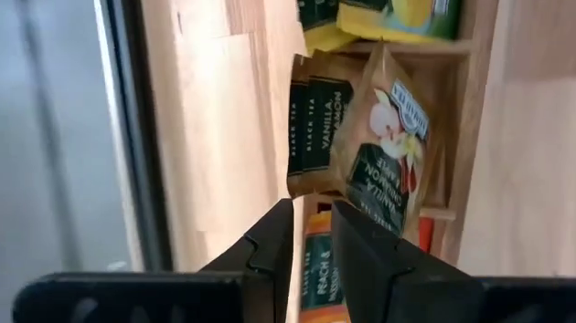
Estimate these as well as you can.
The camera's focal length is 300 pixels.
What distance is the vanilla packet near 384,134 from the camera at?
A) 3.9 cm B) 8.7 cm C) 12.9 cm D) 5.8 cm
C

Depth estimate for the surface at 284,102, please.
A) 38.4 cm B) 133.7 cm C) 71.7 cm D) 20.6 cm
D

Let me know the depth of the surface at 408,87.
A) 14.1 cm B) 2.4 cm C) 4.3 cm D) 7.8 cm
A

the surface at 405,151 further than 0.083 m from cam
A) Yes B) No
A

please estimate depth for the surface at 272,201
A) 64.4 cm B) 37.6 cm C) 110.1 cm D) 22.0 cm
D

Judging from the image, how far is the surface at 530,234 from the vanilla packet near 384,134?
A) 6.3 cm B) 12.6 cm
B

